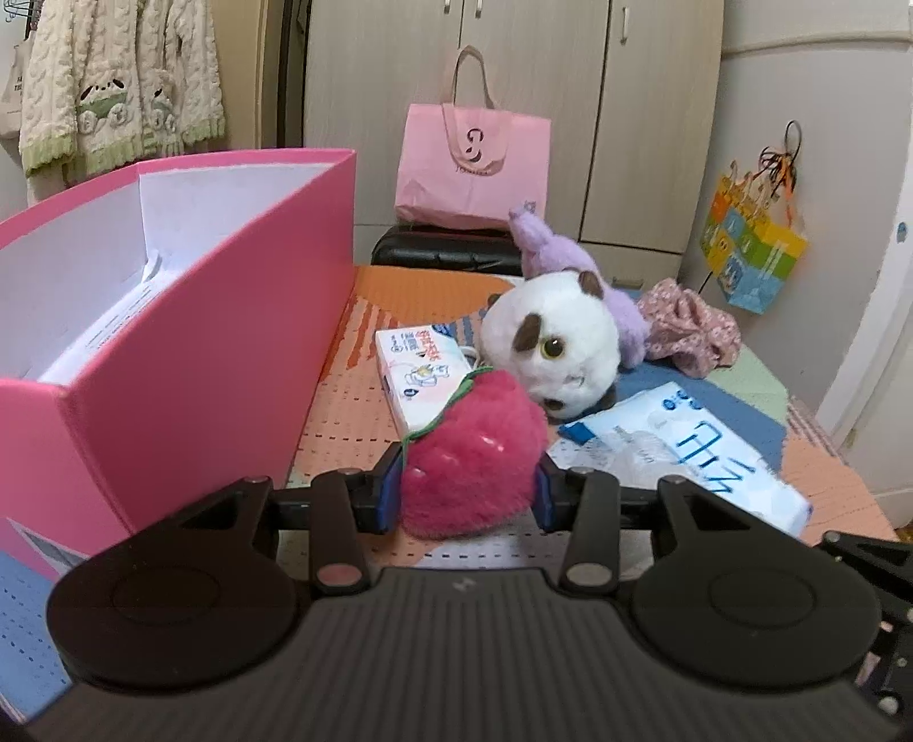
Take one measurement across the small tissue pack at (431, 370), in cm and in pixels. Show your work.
Actual span ~ 4.5 cm
Edge pixels: (383, 386), (467, 359)
Span in the image = sqrt((467 - 383)**2 + (386 - 359)**2) = 88 px
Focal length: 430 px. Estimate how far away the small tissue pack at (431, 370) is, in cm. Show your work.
Depth = focal length * actual span / span in the image = 430 * 4.5 / 88 = 22.0 cm
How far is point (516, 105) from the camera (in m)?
0.872
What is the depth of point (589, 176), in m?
0.975
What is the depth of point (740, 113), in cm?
79.9
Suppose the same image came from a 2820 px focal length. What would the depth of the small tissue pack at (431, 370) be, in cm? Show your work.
Depth = focal length * actual span / span in the image = 2820 * 4.5 / 88 = 144.2 cm
